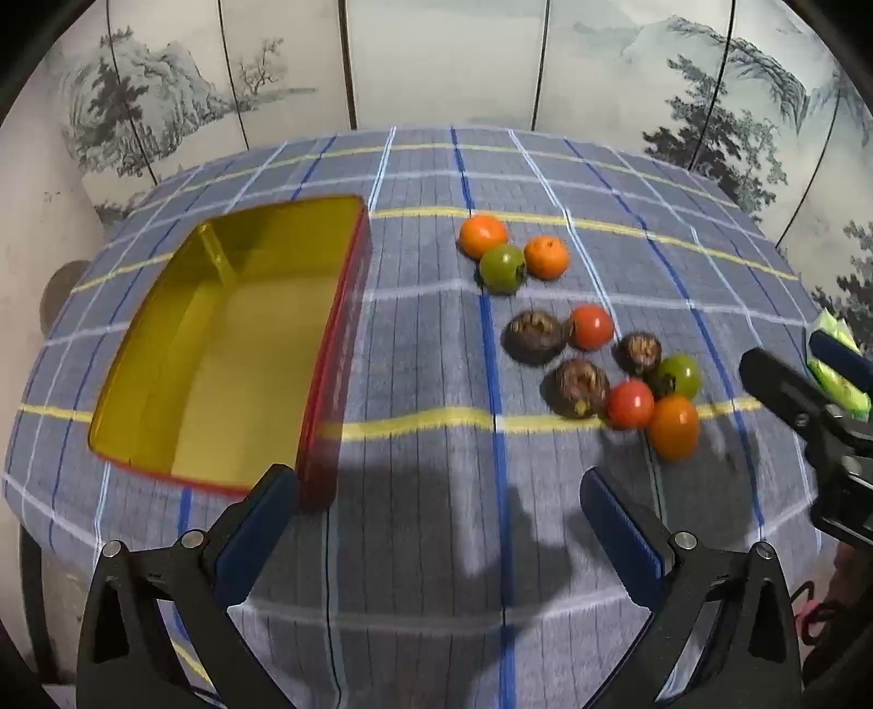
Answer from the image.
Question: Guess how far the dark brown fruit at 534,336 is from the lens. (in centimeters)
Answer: 20.1 cm

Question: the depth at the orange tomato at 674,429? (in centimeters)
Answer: 16.0 cm

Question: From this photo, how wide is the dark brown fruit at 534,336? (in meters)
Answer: 0.036 m

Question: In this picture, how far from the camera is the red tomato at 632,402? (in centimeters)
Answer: 17.2 cm

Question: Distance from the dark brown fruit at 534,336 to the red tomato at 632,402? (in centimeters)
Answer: 7.3 cm

